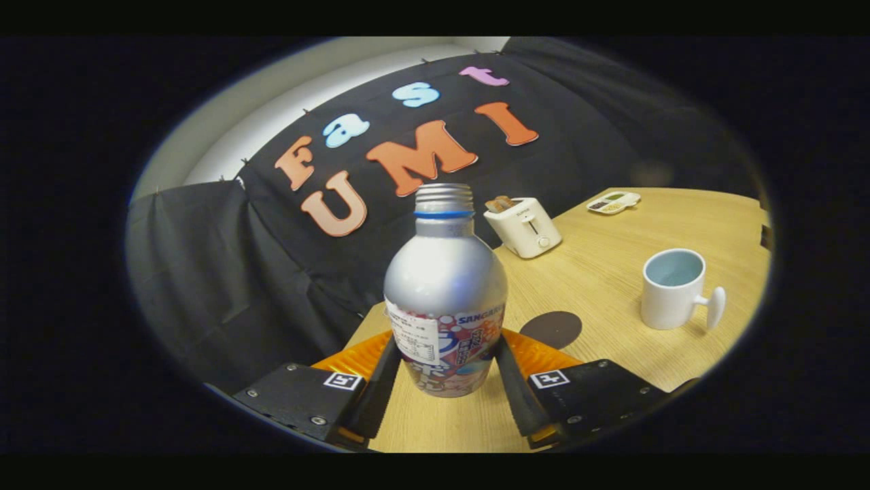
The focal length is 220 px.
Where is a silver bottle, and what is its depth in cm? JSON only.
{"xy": [445, 283], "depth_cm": 8.7}
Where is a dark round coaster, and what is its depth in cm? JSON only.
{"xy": [554, 327], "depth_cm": 27.6}
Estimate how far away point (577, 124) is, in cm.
60.9
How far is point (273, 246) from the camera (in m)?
0.865
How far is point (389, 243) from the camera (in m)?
0.895
